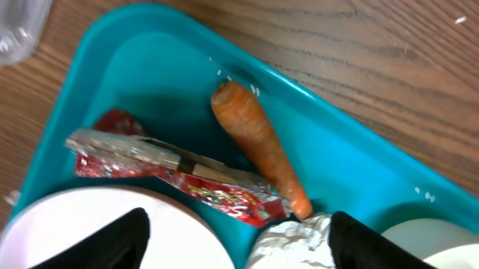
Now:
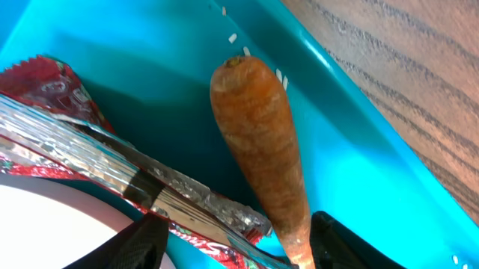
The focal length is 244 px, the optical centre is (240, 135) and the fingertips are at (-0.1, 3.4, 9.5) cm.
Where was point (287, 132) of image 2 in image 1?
[261, 119]
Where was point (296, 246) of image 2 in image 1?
[289, 195]
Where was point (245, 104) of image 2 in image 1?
[231, 108]
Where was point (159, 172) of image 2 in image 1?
[191, 156]
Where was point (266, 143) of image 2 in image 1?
[250, 128]
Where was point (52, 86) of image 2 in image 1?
[122, 123]
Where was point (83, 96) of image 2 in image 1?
[138, 126]
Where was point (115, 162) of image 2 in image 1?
[168, 154]
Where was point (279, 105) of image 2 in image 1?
[251, 105]
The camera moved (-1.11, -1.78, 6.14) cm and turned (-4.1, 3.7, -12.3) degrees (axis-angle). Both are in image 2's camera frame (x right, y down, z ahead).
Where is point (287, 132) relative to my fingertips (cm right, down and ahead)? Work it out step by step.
Same point in image 1: (261, 119)
Lens distortion: small
With the camera's turn undone = (261, 119) rotated by (4.1, -3.7, 12.3) degrees = (250, 105)
Disparity in x = 250 - 287 = -37 px
Pixels from centre = 250 - 240 = 10 px
Depth = (focal length * move right - pixels from centre * move ahead) / disparity = (244 * (-1.11) - 10 * 6.14) / (-37) = (-270.84 - 61.4) / (-37) = -332.24 / (-37) = 9.0 cm
Right of the camera = (x - centre x) * depth / focal length = (287 - 240) * 9.0 / 244 = 1.7 cm
Down from the camera = (y - centre y) * depth / focal length = (132 - 135) * 9.0 / 244 = -0.1 cm
Offset = (right, down, depth) - fingertips = (1.7, -0.1, 9.0) - (-0.1, 3.4, 9.5) = (1.8, -3.5, -0.5) cm
If I closed now, would that point be between the fingertips? no
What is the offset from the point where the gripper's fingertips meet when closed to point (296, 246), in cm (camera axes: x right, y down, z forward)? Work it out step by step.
Same point in image 1: (289, 195)
Lens distortion: small
With the camera's turn undone = (289, 195) rotated by (4.1, -3.7, 12.3) degrees = (261, 184)
Disparity in y = 184 - 246 = -62 px
Pixels from centre = 184 - 135 = 49 px
Depth = (focal length * move down - pixels from centre * move ahead) / disparity = (244 * (-1.78) - 49 * 6.14) / (-62) = (-434.32 - 300.86) / (-62) = -735.18 / (-62) = 11.9 cm
Right of the camera = (x - centre x) * depth / focal length = (296 - 240) * 11.9 / 244 = 2.7 cm
Down from the camera = (y - centre y) * depth / focal length = (246 - 135) * 11.9 / 244 = 5.4 cm
Offset = (right, down, depth) - fingertips = (2.7, 5.4, 11.9) - (-0.1, 3.4, 9.5) = (2.8, 2.0, 2.4) cm
If I closed now, would that point be between the fingertips? no
